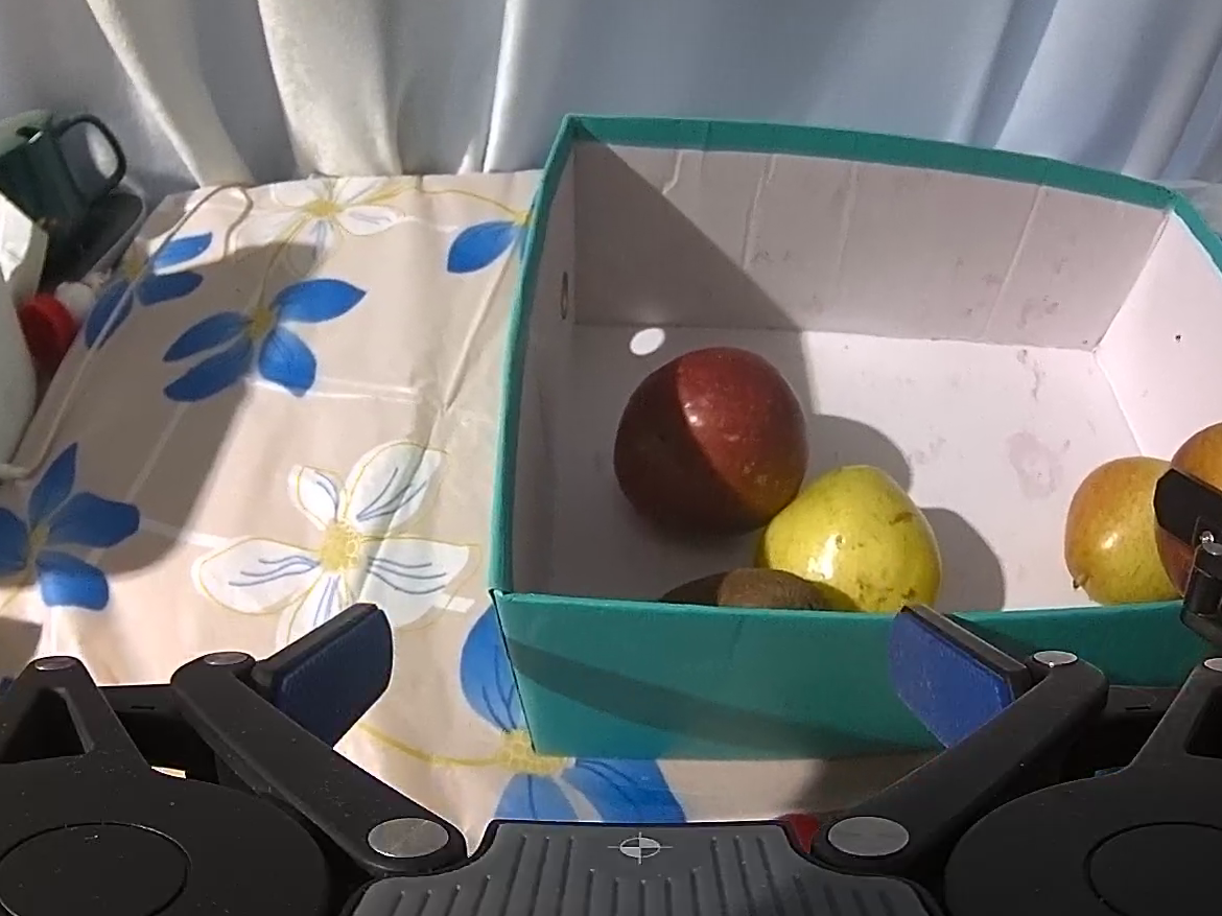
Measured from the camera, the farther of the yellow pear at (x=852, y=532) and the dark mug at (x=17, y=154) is the dark mug.
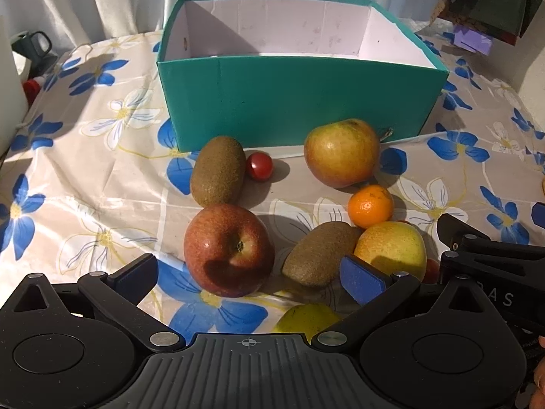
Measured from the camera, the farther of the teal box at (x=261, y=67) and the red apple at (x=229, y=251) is the teal box.
